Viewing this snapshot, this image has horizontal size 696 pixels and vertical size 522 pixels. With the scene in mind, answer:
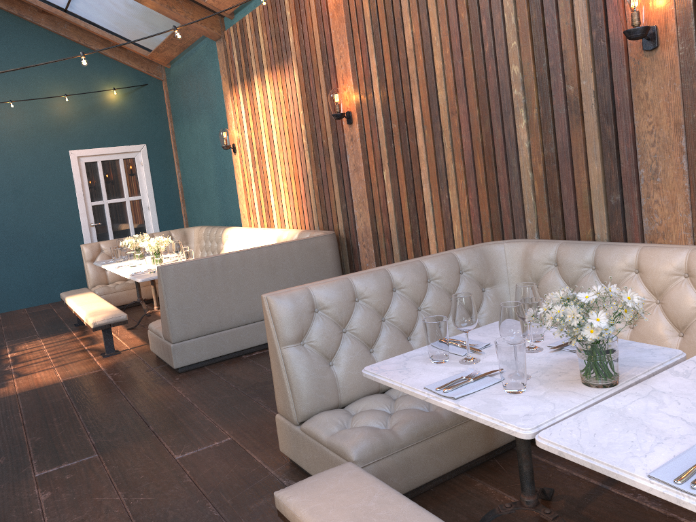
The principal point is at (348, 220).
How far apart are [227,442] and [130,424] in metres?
0.83

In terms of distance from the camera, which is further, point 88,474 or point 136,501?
point 88,474

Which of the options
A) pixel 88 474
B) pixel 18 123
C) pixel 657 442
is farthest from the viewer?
pixel 18 123

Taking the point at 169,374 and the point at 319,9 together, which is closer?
the point at 169,374

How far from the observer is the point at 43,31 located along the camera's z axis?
29.1ft

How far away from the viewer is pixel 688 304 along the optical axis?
104 inches

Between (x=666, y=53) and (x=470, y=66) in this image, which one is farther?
(x=470, y=66)

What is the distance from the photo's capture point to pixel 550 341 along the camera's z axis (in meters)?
2.26

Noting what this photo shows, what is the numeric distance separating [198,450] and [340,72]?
3307mm

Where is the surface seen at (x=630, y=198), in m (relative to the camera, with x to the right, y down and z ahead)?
(1.45, -0.11, 3.10)

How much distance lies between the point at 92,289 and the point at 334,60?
4.67 m

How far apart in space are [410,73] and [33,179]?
6.70 meters

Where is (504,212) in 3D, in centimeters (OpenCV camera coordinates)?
(100, -5, 385)

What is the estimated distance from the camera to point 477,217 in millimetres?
4063

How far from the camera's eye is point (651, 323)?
2.78 metres

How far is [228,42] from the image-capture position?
720 cm

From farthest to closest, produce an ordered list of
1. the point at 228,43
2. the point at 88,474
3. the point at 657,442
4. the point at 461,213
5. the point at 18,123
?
the point at 18,123
the point at 228,43
the point at 461,213
the point at 88,474
the point at 657,442

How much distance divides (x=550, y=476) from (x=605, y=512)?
31 centimetres

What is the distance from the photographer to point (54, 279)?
29.4 feet

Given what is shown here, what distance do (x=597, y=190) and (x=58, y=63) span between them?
8326mm

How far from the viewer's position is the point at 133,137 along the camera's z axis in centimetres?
953

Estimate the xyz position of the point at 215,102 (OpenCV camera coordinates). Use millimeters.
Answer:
(-1778, -1572, 8048)

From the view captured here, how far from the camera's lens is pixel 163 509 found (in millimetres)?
2706
